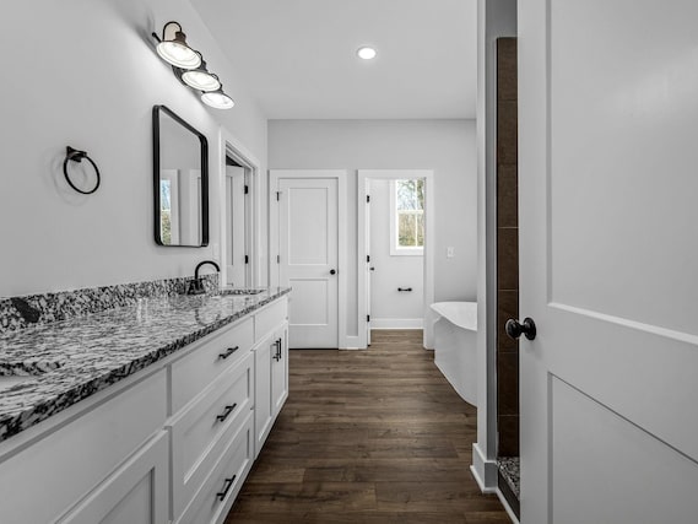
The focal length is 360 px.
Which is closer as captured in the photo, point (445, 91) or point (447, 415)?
point (447, 415)

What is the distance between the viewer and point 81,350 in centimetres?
82

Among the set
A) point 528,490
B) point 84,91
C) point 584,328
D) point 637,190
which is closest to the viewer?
point 637,190

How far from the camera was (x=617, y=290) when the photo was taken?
0.72 meters

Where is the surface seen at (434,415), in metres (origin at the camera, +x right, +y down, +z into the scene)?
(0.59, 1.05, 2.46)

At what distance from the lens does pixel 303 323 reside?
14.0 feet

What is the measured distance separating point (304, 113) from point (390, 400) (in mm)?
3157

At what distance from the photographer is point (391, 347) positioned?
4286 millimetres

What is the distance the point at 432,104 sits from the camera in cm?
383

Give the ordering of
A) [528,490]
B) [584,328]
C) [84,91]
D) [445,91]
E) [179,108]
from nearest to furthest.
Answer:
1. [584,328]
2. [528,490]
3. [84,91]
4. [179,108]
5. [445,91]

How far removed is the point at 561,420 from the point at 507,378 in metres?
0.80

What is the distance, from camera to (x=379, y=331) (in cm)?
521

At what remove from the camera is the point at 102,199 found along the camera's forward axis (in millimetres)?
1469

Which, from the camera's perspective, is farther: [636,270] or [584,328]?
[584,328]

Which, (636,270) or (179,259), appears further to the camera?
(179,259)

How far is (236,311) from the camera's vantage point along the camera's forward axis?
4.67ft

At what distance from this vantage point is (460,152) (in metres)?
4.27

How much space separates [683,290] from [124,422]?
3.46 ft

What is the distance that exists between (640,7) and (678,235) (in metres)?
0.42

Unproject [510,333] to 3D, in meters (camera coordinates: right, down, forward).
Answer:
(0.48, 0.21, 1.06)

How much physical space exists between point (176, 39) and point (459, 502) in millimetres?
2617

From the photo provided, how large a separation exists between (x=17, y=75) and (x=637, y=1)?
1.59 meters

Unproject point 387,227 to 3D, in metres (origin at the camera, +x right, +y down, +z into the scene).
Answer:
(0.59, -0.53, 5.52)
